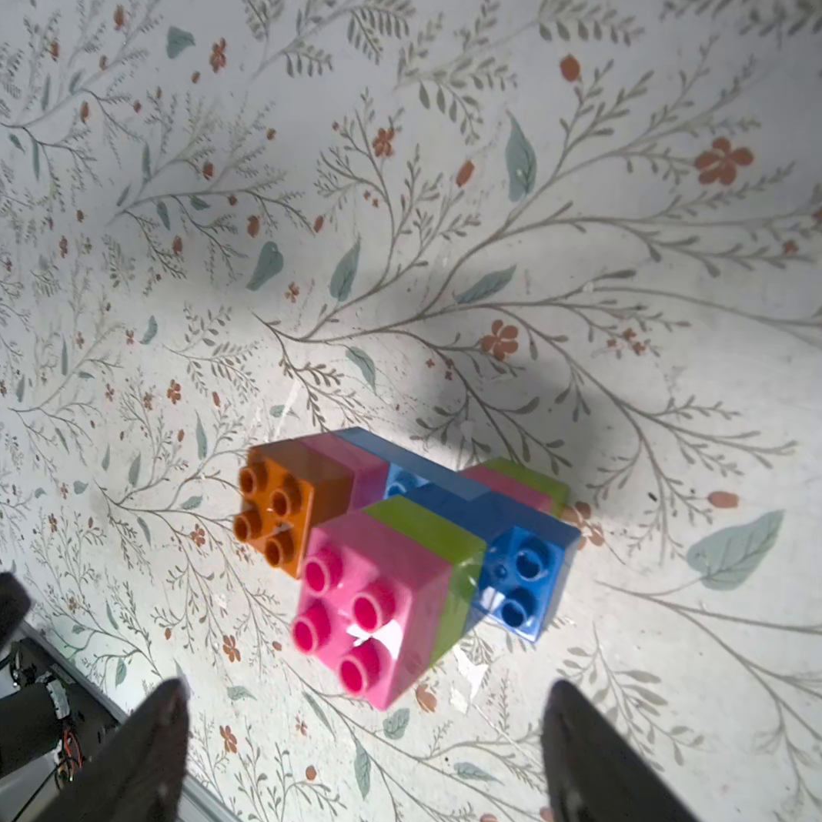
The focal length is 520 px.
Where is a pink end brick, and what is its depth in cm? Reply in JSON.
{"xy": [374, 582], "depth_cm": 11.8}
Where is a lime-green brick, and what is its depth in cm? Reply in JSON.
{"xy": [518, 472], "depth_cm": 20.4}
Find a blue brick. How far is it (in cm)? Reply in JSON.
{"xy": [410, 469], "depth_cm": 17.9}
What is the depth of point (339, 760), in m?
0.295
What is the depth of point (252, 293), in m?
0.308
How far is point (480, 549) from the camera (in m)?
0.140
